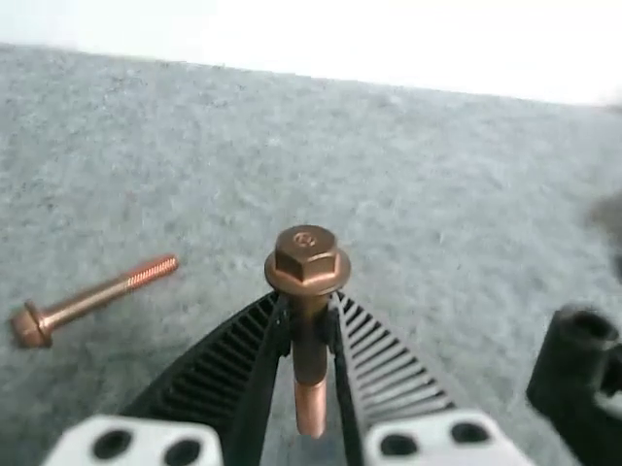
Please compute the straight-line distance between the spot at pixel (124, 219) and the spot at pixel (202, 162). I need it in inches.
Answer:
2.8 inches
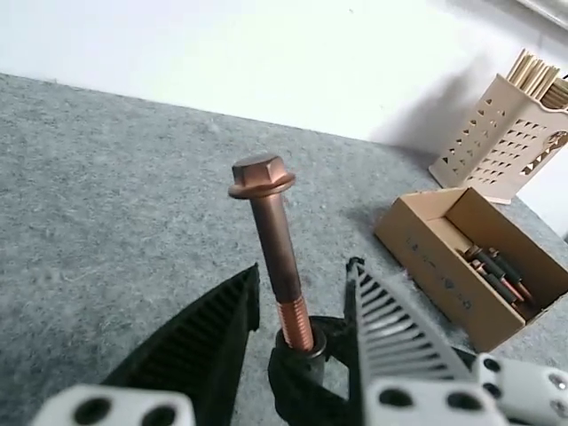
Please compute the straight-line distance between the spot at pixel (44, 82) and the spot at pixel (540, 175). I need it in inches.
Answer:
33.7 inches
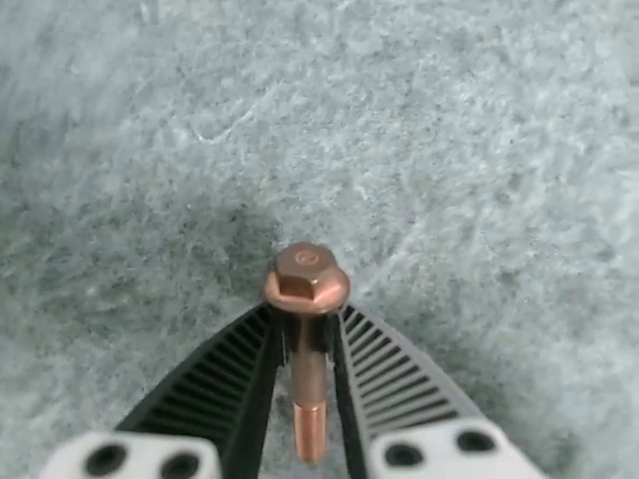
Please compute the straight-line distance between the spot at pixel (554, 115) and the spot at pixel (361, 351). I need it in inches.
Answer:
4.0 inches
